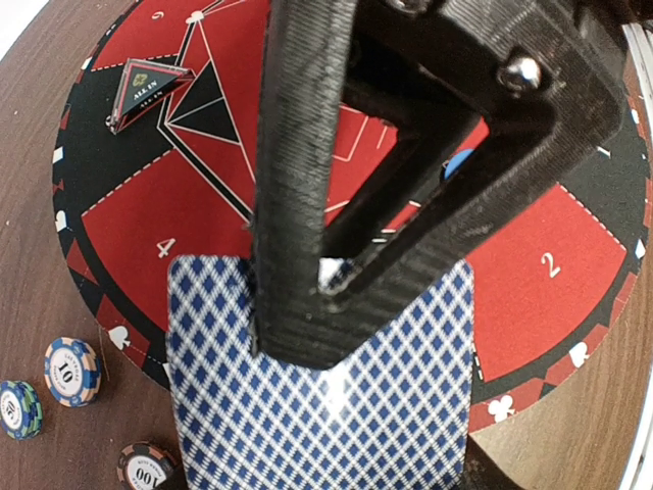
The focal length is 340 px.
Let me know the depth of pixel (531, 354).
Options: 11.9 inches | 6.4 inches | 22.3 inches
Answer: 6.4 inches
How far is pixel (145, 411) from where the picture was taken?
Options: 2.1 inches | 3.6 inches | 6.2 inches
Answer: 6.2 inches
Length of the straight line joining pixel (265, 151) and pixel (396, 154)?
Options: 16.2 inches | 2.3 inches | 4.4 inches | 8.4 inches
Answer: 2.3 inches
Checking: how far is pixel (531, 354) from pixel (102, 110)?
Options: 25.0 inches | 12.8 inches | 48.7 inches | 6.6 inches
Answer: 12.8 inches
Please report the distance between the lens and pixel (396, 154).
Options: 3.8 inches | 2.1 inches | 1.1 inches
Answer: 3.8 inches
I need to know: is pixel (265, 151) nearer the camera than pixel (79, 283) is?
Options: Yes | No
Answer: Yes
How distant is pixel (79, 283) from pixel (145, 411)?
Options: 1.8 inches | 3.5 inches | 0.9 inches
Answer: 3.5 inches
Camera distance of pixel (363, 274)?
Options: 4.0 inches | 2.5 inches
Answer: 2.5 inches
